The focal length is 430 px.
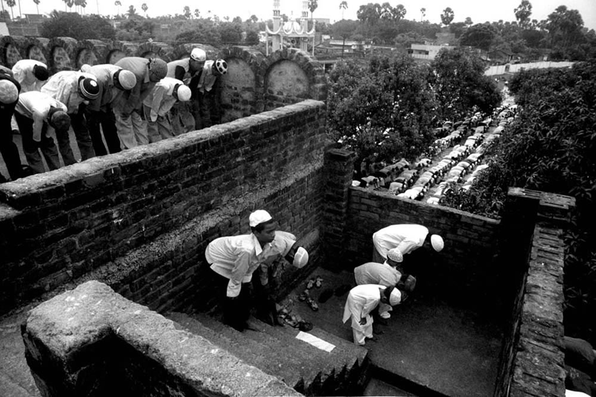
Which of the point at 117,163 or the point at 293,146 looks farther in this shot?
the point at 293,146

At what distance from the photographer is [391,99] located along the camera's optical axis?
56.1 ft

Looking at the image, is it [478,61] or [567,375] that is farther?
[478,61]

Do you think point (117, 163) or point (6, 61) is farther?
point (6, 61)

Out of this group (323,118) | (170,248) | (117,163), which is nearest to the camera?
(117,163)

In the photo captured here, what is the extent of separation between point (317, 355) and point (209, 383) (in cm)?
302

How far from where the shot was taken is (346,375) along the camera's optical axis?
4887 mm

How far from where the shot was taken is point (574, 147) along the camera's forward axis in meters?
7.28

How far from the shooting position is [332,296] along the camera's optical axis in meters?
6.98

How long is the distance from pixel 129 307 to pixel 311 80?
564cm

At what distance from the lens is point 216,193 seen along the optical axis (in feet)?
16.1

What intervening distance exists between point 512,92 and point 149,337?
37.5 metres

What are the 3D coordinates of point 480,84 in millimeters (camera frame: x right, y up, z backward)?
(11916, 7450, -28078)

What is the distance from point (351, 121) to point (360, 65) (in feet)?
18.9

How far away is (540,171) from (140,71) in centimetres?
672

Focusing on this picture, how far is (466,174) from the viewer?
19.5 metres

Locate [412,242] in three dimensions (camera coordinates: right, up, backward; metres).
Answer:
(1.64, -0.63, -6.12)

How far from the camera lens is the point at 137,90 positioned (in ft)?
19.8

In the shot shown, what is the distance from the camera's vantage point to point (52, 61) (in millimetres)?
9648

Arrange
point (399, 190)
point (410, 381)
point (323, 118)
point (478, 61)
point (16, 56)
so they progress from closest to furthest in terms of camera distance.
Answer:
1. point (410, 381)
2. point (323, 118)
3. point (16, 56)
4. point (399, 190)
5. point (478, 61)

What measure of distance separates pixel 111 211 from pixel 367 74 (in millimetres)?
17279

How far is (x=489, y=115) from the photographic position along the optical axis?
104 ft

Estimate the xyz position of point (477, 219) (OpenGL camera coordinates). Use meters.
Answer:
(2.63, -0.31, -6.29)
